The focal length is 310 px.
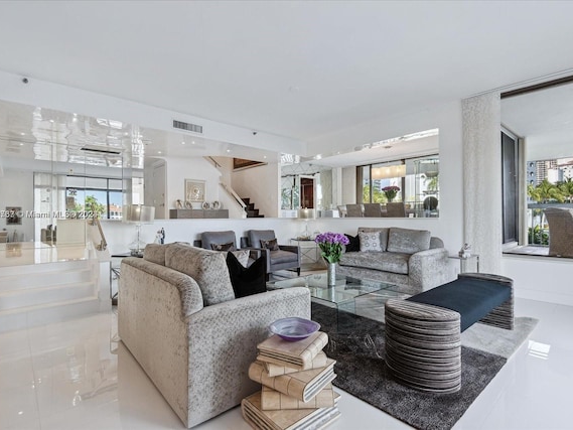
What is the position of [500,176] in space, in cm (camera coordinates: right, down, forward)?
(304, -54, 428)

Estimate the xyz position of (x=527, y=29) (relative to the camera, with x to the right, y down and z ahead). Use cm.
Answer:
(231, -178, 290)

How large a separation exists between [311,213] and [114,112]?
4.38 metres

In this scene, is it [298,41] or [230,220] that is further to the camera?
[230,220]

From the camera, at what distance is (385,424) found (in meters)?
1.71

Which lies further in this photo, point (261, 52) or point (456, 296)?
point (261, 52)

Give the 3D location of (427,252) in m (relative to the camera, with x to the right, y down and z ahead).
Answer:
(2.01, 0.53, 4.31)

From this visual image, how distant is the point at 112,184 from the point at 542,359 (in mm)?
9863

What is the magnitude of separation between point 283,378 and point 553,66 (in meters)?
4.64

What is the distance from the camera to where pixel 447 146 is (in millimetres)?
4831

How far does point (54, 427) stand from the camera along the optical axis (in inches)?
69.4

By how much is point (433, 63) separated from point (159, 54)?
10.2ft

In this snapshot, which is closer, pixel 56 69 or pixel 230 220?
pixel 56 69

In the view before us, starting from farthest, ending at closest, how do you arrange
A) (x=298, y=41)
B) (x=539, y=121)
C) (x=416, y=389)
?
1. (x=539, y=121)
2. (x=298, y=41)
3. (x=416, y=389)

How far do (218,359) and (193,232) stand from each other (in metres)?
4.44

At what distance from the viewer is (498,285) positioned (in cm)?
286

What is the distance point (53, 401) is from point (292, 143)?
6050 mm

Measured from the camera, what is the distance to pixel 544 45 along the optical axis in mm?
3178

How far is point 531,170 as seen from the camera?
15.6 feet

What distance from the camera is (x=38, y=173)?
7.63 metres

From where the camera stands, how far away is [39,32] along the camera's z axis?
2960mm

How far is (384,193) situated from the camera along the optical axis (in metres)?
9.11

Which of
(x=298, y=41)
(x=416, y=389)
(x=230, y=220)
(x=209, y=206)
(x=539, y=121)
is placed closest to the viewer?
(x=416, y=389)
